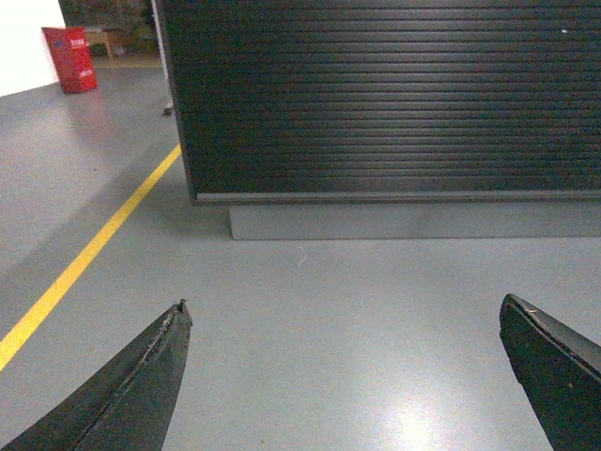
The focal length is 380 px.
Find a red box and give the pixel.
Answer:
[69, 58]

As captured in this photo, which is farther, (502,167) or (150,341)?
(502,167)

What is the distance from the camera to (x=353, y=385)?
2.465 feet

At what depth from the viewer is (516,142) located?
99.4cm

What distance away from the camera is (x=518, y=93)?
0.932 metres

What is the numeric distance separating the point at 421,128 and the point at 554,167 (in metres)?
0.397

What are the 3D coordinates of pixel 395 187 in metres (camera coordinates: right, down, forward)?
(0.241, -0.129, 1.056)

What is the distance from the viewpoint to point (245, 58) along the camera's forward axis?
894 millimetres

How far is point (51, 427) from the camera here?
0.064 m

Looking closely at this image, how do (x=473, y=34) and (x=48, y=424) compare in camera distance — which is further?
(x=473, y=34)

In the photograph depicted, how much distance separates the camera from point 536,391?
86 millimetres

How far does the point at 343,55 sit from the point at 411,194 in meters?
0.413

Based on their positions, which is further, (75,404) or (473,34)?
(473,34)

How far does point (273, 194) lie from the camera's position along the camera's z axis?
1.068 metres

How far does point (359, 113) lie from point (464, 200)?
15.61 inches

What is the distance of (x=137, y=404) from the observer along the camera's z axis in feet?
0.249

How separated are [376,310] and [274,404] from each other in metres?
0.344

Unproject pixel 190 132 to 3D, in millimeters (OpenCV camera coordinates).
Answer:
(-311, -266, 985)
